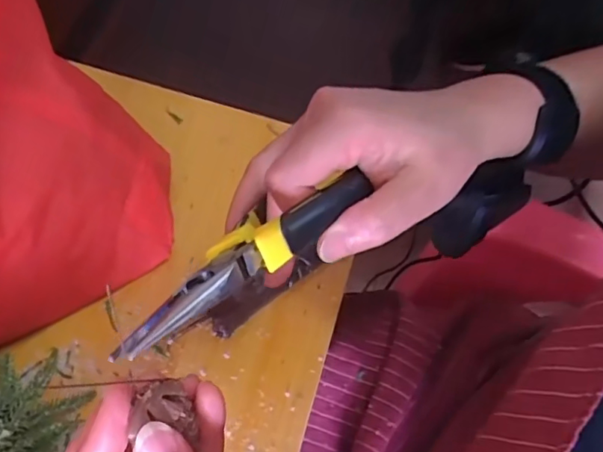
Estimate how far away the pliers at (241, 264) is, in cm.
21.6
